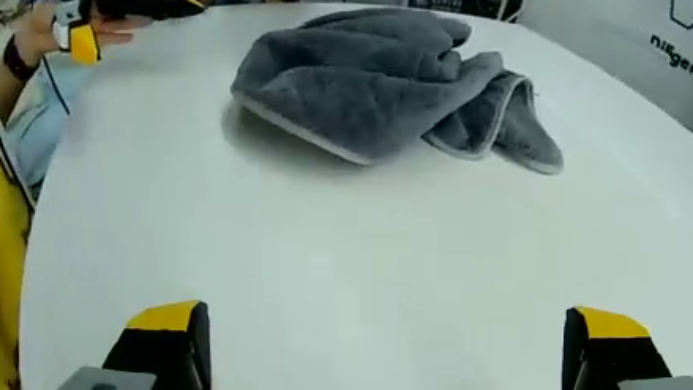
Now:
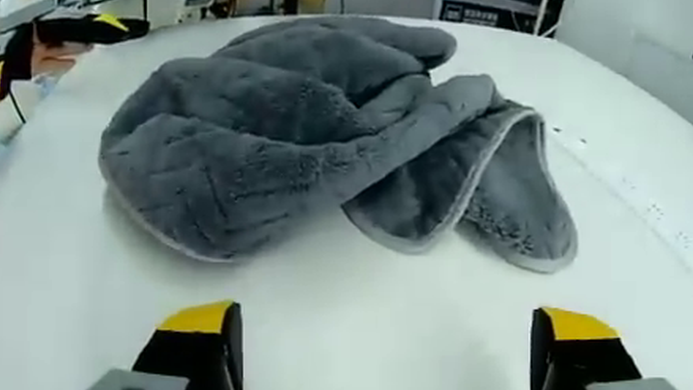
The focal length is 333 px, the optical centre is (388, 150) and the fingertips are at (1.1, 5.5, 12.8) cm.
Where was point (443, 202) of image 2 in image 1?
[483, 129]
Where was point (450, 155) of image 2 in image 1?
[482, 102]
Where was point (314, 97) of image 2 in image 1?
[425, 57]
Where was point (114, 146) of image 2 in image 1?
[263, 86]
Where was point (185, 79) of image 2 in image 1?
[312, 43]
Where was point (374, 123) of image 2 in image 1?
[454, 76]
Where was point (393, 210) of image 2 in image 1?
[454, 134]
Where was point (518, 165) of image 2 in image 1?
[520, 112]
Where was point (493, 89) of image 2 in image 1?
[501, 62]
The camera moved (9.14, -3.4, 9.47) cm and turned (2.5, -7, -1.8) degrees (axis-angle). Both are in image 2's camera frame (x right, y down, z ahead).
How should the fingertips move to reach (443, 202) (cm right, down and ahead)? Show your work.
In image 1: (483, 129)
Lens distortion: small
Without the rotation = (483, 129) rotated by (-2.5, 7, 1.8) degrees = (529, 147)
Parallax in x = 529 − 443 = 86 px
Pixels from centre = 529 − 388 = 141 px
Depth = (focal length × move right − pixels from centre × move ahead) ÷ parallax = (333 × 9.14 − 141 × 9.47) ÷ 86 = (3043.62 − 1335.27) ÷ 86 = 1708.35 ÷ 86 = 19.9 cm
Right of the camera = (x − centre x) × depth ÷ focal length = (443 − 388) × 19.9 ÷ 333 = 3.3 cm
Down from the camera = (y − centre y) × depth ÷ focal length = (202 − 150) × 19.9 ÷ 333 = 3.1 cm
From the fingertips = (right, down, depth) − fingertips = (3.3, 3.1, 19.9) − (1.1, 5.5, 12.8) = (2.2, -2.4, 7.1) cm
Between the fingers? no
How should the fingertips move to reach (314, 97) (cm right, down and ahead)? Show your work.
In image 1: (425, 57)
Lens distortion: small
Without the rotation = (425, 57) rotated by (-2.5, 7, 1.8) degrees = (469, 73)
Parallax in x = 469 − 314 = 155 px
Pixels from centre = 469 − 388 = 81 px
Depth = (focal length × move right − pixels from centre × move ahead) ÷ parallax = (333 × 9.14 − 81 × 9.47) ÷ 155 = (3043.62 − 767.07) ÷ 155 = 2276.55 ÷ 155 = 14.7 cm
Right of the camera = (x − centre x) × depth ÷ focal length = (314 − 388) × 14.7 ÷ 333 = -3.3 cm
Down from the camera = (y − centre y) × depth ÷ focal length = (97 − 150) × 14.7 ÷ 333 = -2.3 cm
From the fingertips = (right, down, depth) − fingertips = (-3.3, -2.3, 14.7) − (1.1, 5.5, 12.8) = (-4.4, -7.8, 1.9) cm
Between the fingers? no
